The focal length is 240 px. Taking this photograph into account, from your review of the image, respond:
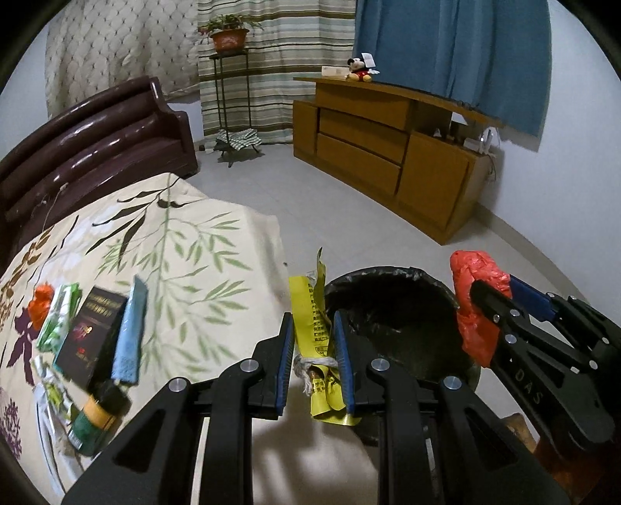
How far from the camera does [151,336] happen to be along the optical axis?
0.143m

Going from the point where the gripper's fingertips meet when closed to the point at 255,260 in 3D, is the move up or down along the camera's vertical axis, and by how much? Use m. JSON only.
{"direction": "up", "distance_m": 0.036}

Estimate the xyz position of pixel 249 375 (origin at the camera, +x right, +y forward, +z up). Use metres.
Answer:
(-0.022, 0.072, -0.039)

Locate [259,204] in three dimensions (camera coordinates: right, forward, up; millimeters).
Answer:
(-317, 1333, 329)

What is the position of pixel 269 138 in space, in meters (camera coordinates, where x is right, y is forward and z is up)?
(-0.405, 1.942, 1.117)

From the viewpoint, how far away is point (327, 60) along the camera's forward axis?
1.453 meters

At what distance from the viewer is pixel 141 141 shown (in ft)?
4.564

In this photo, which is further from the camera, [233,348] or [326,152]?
[326,152]

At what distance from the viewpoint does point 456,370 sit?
0.247 metres

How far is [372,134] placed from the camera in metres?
1.123

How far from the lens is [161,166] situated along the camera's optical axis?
4.442ft

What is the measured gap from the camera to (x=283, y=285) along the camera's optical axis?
0.218 metres

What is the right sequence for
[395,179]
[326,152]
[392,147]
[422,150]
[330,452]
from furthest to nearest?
1. [326,152]
2. [395,179]
3. [392,147]
4. [422,150]
5. [330,452]

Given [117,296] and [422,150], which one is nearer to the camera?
[117,296]

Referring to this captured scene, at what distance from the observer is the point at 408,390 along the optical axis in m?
0.064

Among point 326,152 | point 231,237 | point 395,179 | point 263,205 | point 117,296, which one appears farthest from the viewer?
point 326,152

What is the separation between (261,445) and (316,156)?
1.709 meters

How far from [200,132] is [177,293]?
7.884 ft

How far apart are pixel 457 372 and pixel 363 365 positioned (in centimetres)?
25.8

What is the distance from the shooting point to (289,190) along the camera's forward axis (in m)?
1.442

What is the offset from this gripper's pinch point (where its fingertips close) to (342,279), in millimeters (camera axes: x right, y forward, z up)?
(41, 208, 8)

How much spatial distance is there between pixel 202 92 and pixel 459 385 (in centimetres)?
246.7

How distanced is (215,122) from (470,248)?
2.228 m

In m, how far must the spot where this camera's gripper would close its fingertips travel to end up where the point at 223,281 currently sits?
0.089

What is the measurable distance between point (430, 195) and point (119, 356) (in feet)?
4.001

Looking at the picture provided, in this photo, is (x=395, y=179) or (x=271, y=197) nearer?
(x=395, y=179)

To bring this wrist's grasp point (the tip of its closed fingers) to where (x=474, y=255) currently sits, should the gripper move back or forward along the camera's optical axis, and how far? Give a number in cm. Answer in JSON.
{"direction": "forward", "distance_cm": 2.3}
